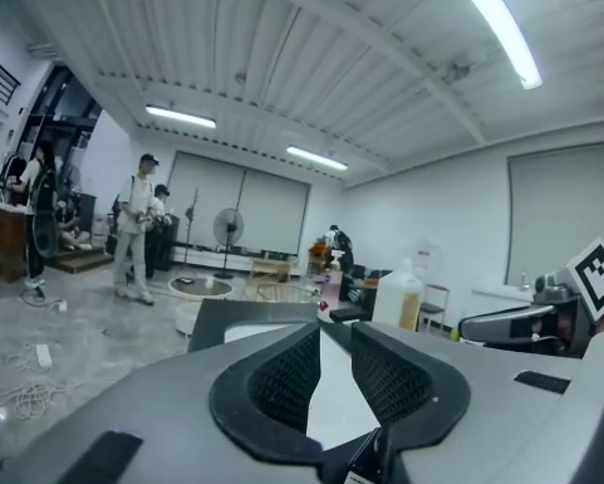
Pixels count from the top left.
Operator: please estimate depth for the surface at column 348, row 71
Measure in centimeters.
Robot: Approximately 164.2 cm.
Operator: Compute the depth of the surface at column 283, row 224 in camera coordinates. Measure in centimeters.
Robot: It's 497.8 cm away.
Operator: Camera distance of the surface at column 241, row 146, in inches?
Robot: Depth: 169.5 in.
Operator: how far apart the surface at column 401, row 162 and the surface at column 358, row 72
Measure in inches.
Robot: It comes to 88.4 in.
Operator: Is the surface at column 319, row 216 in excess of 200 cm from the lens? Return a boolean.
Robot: True
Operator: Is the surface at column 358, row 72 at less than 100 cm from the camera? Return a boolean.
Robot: False
